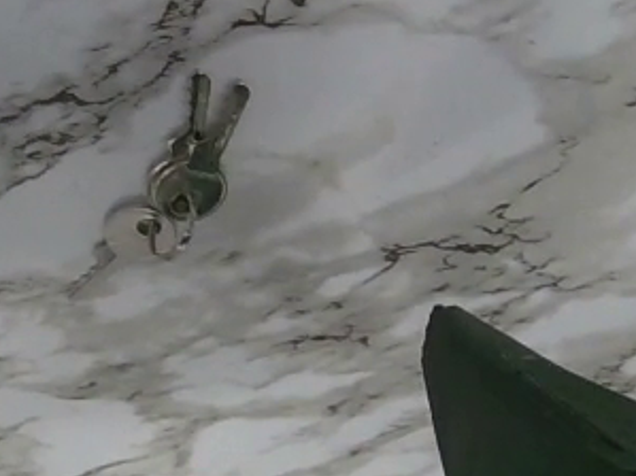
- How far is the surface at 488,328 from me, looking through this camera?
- 13.4 centimetres
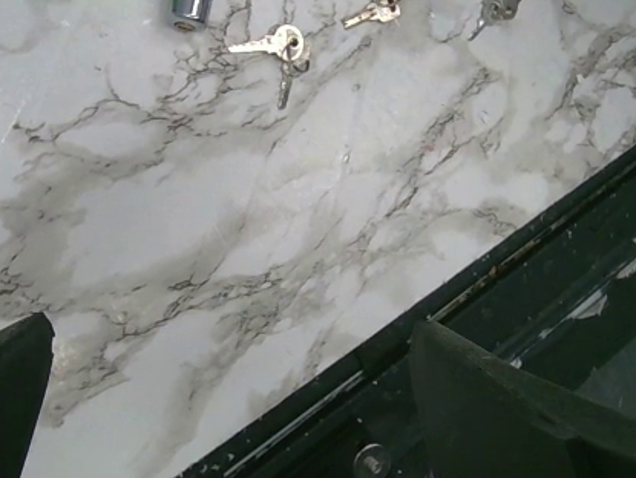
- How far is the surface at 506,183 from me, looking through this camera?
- 44.9 centimetres
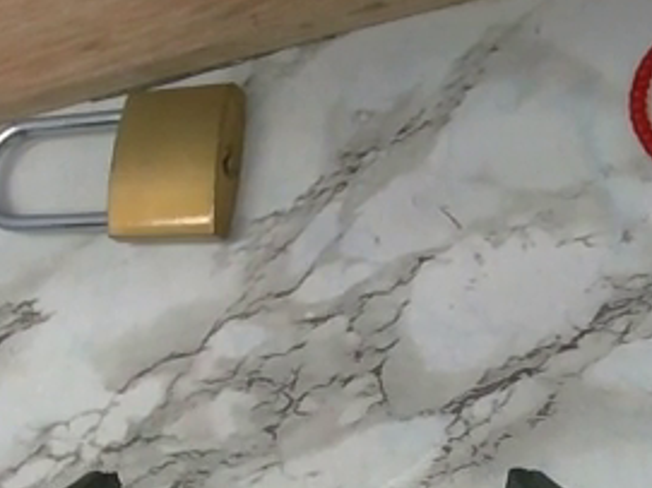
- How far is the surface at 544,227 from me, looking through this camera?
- 30.2 centimetres
